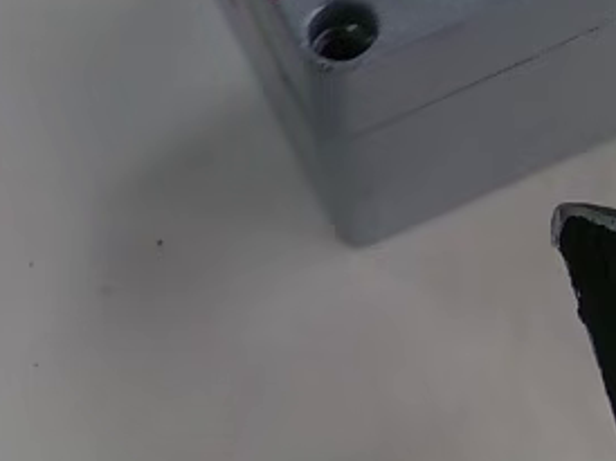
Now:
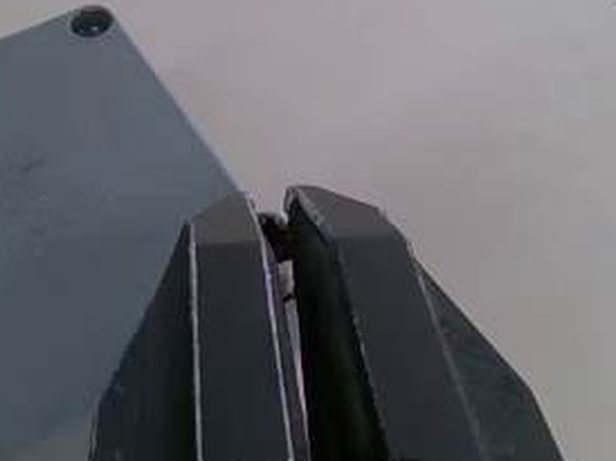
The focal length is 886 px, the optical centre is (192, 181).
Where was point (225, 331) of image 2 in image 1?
on the gripper
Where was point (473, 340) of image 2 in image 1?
on the gripper
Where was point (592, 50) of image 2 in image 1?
out of view
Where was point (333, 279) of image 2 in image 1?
on the gripper
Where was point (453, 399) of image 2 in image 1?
on the gripper
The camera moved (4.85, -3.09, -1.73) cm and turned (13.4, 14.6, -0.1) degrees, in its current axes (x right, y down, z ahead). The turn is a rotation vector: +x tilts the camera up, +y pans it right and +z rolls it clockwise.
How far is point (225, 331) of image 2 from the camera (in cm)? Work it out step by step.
Match in image 1: it moves with the camera, so can't triangulate
Depth ~ 7.1 cm
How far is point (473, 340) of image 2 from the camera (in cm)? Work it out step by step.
Match in image 1: it moves with the camera, so can't triangulate
Depth ~ 7.1 cm
